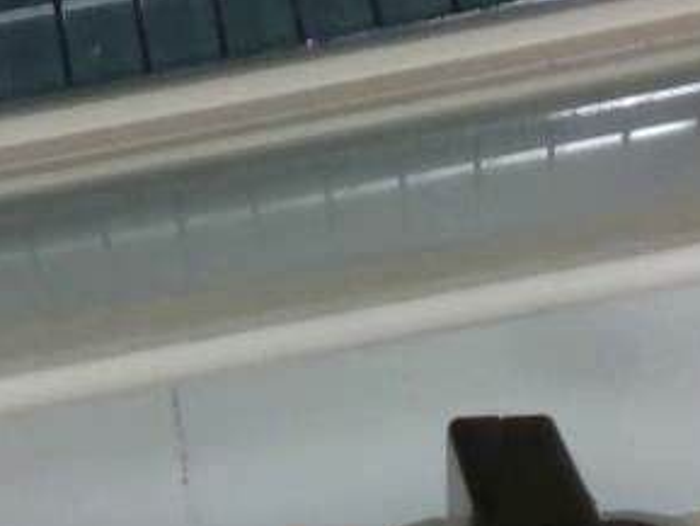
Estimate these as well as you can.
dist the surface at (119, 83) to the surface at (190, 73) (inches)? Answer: ~0.9 in
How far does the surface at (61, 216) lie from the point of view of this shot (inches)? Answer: Looks like 18.4 in.
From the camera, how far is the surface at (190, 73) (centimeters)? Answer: It's roughly 46.7 cm from the lens.
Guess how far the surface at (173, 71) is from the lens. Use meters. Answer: Its depth is about 0.476 m.
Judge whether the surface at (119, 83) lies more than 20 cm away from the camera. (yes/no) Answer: yes
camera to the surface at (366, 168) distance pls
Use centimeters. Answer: 47.1 cm or so.
